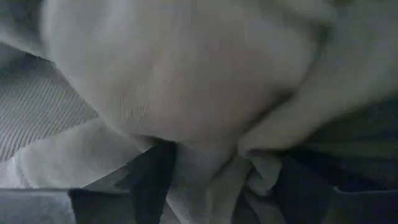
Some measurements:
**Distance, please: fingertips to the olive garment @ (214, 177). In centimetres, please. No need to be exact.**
2 centimetres.

